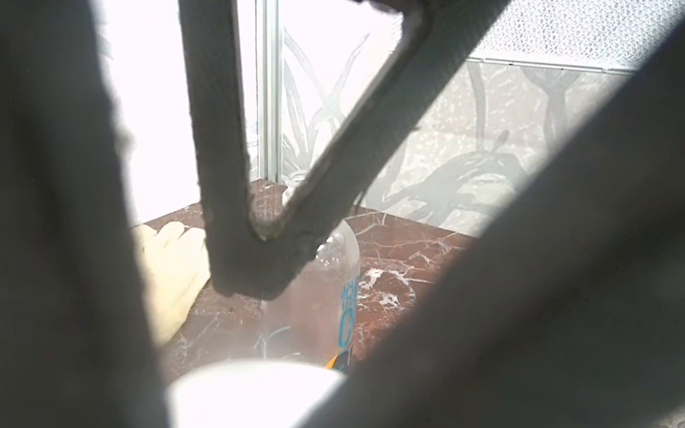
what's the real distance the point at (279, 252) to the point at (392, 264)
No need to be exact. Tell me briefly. Estimated: 0.50 m.
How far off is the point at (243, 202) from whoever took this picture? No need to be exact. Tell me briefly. 0.09 m or so.
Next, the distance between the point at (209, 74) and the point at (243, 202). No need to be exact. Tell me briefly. My estimate is 0.02 m.
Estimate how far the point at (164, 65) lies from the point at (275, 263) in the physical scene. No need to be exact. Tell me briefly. roughly 0.68 m
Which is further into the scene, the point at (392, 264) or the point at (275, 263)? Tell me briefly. The point at (392, 264), I'd say.
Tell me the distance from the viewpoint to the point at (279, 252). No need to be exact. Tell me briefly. 0.10 m.
